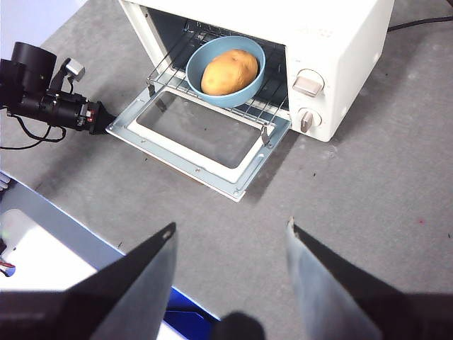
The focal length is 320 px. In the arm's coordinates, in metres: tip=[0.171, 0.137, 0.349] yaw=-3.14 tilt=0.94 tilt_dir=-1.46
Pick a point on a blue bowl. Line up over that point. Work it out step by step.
Blue bowl: at (203, 56)
Going straight down, the gripper lands at: (267, 326)
Offset right in the picture ≈ -0.074 m
Offset up in the picture ≈ 0.365 m
Picture right, in the arm's axes = (cos(yaw), sin(yaw)) = (cos(-3.14), sin(-3.14)) = (-1.000, -0.002)
Picture up, in the arm's axes = (-sin(yaw), cos(yaw)) = (0.002, -1.000)
Move = offset right * picture right + offset up * picture up = -0.074 * (-1.000, -0.002) + 0.365 * (0.002, -1.000) = (0.075, -0.365) m
Target = tip + move = (0.171, 0.137) + (0.075, -0.365) = (0.246, -0.228) m
Length of the move = sqrt(0.075^2 + (-0.365)^2) = 0.373 m
Lined up before the move (within 0.02 m)? 0.373 >= 0.02, so no
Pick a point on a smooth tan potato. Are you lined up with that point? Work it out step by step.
Smooth tan potato: at (233, 69)
Going straight down, the gripper lands at: (267, 326)
Offset right in the picture ≈ -0.024 m
Offset up in the picture ≈ 0.316 m
Picture right, in the arm's axes = (cos(yaw), sin(yaw)) = (cos(-3.14), sin(-3.14)) = (-1.000, -0.002)
Picture up, in the arm's axes = (-sin(yaw), cos(yaw)) = (0.002, -1.000)
Move = offset right * picture right + offset up * picture up = -0.024 * (-1.000, -0.002) + 0.316 * (0.002, -1.000) = (0.025, -0.316) m
Target = tip + move = (0.171, 0.137) + (0.025, -0.316) = (0.196, -0.179) m
Length of the move = sqrt(0.025^2 + (-0.316)^2) = 0.317 m
Lined up (within 0.02 m)? 0.317 >= 0.02, so no
